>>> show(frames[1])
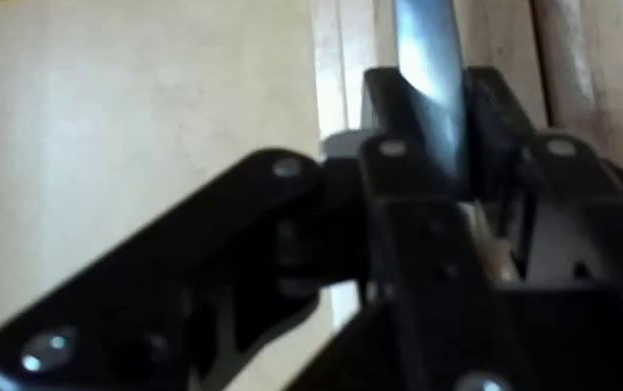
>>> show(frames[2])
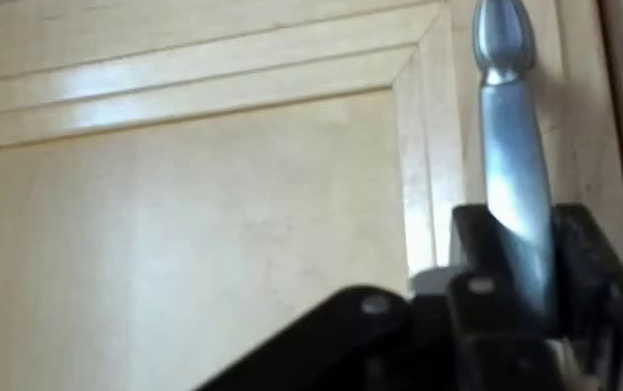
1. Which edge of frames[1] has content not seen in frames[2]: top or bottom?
bottom
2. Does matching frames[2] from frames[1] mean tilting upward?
yes
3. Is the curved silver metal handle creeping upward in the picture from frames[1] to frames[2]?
no
